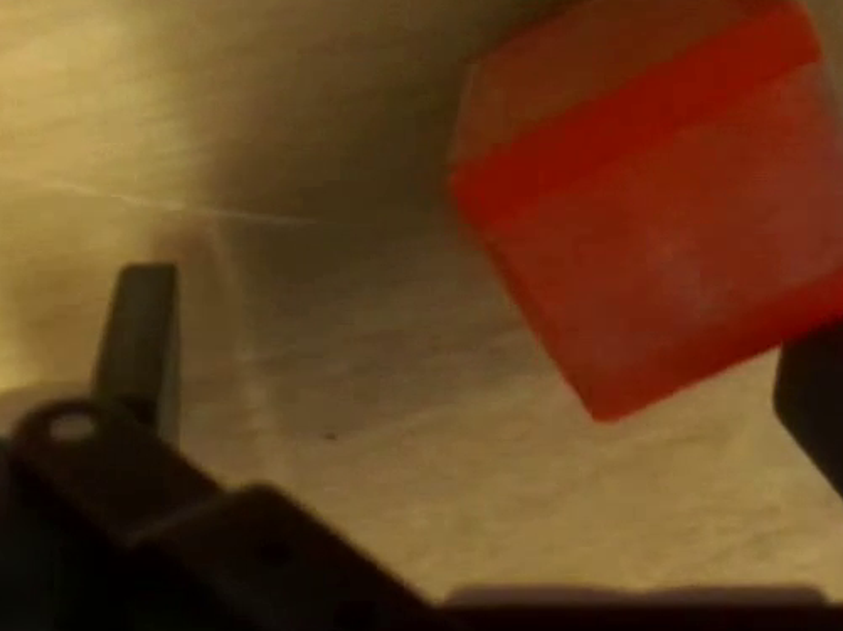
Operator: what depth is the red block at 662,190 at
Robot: About 13.1 centimetres
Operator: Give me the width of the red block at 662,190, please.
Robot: About 3.8 centimetres
